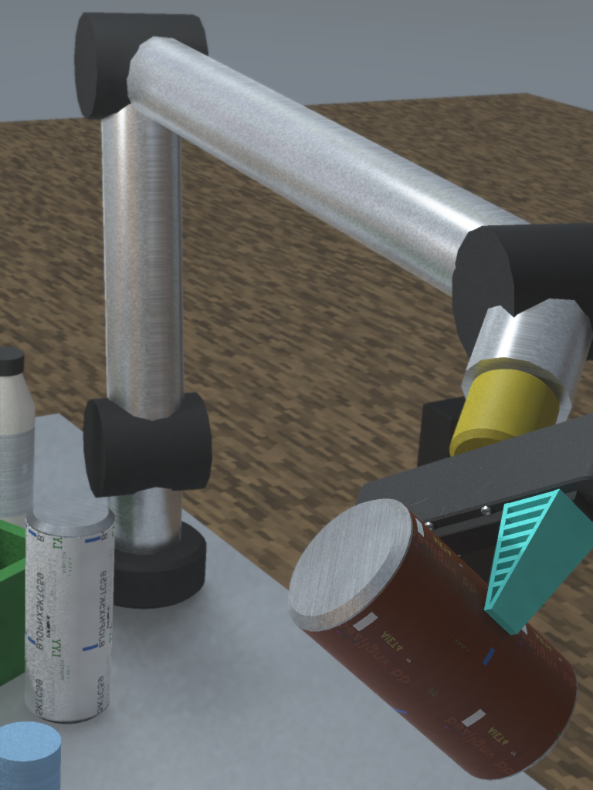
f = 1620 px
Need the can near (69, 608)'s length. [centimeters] about 14.0 cm
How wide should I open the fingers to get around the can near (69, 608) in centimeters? about 5.2 cm
